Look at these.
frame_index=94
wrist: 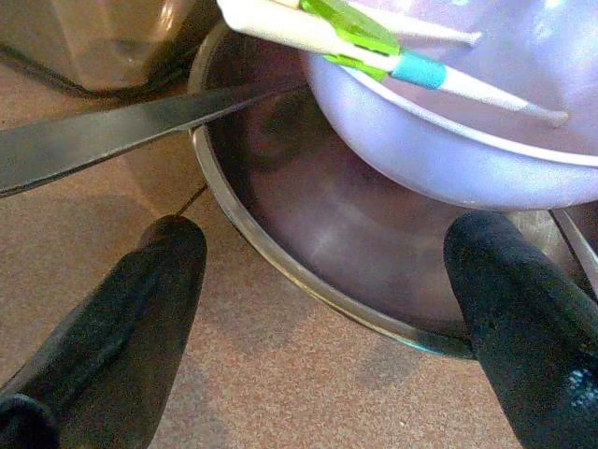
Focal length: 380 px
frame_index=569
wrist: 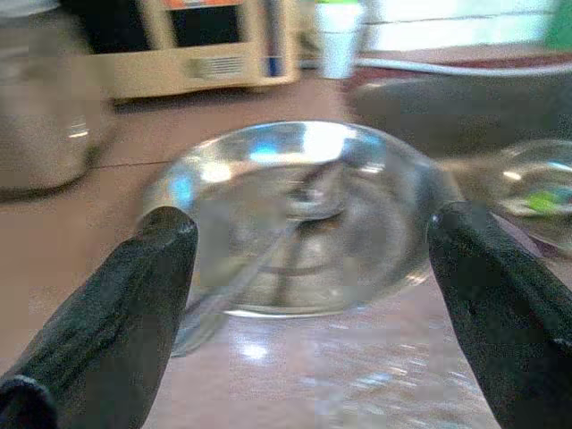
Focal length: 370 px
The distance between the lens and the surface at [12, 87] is 22.6 centimeters.
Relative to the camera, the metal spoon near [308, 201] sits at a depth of 25.4 centimeters.
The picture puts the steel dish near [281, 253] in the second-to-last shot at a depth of 9.6 centimeters.
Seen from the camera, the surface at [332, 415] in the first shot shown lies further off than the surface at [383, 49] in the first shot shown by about 2.7 centimeters.
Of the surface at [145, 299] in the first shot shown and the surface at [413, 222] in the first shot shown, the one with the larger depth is the surface at [413, 222] in the first shot shown.
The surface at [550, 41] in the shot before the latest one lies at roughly 15.8 centimeters from the camera.
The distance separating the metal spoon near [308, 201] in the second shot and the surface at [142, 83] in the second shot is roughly 22.8 centimeters.
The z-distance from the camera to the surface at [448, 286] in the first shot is 11.7 centimeters.
